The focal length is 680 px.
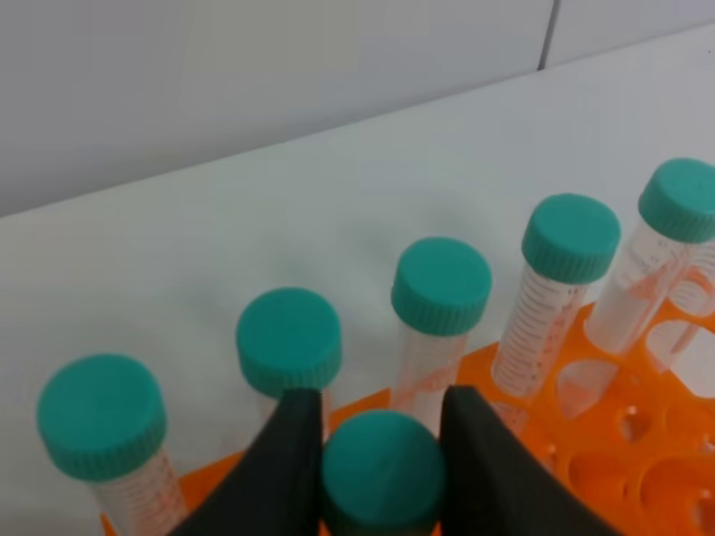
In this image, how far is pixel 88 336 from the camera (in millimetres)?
265

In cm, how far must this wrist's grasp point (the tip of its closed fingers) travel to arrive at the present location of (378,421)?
1.7

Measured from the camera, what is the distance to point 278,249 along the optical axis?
301 millimetres

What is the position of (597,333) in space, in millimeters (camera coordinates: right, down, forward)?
(70, 18, 205)

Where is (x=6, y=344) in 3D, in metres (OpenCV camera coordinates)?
(-0.136, 0.028, 0.260)

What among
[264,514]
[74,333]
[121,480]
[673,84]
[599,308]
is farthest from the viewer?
[673,84]

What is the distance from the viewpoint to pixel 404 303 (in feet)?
0.465

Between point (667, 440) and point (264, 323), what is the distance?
0.141m

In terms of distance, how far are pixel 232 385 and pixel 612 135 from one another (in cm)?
24.7

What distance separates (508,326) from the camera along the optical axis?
0.192 m

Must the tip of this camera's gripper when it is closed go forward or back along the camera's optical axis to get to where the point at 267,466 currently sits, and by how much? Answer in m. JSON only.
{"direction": "back", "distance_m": 0.031}

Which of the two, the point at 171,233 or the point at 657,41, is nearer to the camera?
the point at 171,233

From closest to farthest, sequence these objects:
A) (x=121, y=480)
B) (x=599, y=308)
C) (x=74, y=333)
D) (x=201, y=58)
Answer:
(x=121, y=480) → (x=599, y=308) → (x=74, y=333) → (x=201, y=58)

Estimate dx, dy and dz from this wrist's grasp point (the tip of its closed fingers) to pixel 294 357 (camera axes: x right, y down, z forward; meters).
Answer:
(-0.017, -0.014, 0.004)

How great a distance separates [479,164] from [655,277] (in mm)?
179

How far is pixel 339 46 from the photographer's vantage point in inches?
13.04

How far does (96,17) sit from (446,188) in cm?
17.0

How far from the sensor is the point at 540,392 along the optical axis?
20.9 centimetres

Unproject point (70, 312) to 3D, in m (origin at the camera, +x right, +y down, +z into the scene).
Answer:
(-0.116, 0.016, 0.272)

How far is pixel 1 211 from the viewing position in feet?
1.019

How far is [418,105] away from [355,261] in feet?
0.402

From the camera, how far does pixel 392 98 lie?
373 millimetres

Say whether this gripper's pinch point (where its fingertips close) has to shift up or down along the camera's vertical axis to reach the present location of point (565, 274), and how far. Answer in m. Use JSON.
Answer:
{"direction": "up", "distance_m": 0.030}

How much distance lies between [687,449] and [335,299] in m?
0.141

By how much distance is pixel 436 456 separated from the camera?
0.344ft

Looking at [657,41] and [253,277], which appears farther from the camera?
[657,41]
